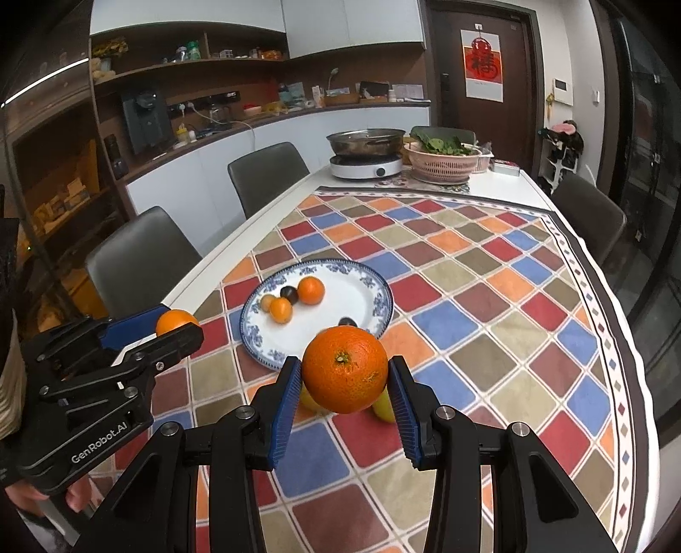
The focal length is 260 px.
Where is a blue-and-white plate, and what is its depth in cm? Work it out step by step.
Location: (358, 292)
Edge pixels: (240, 331), (388, 284)
Span in pixels = sqrt((388 - 240)**2 + (331 - 284)**2) = 155 px
Physical span ~ 22.0 cm
Depth = focal length * physical span / span in pixels = 260 * 22.0 / 155 = 36.9 cm
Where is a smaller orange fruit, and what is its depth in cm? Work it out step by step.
Location: (310, 289)
Edge pixels: (311, 276), (311, 304)
Span in pixels = 304 - 276 = 28 px
Physical span ~ 4.0 cm
Depth = focal length * physical span / span in pixels = 260 * 4.0 / 28 = 37.1 cm
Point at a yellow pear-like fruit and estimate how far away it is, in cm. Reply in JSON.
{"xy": [381, 408], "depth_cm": 22.4}
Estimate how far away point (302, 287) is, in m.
0.366
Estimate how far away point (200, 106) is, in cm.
113.8
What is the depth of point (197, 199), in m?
0.979
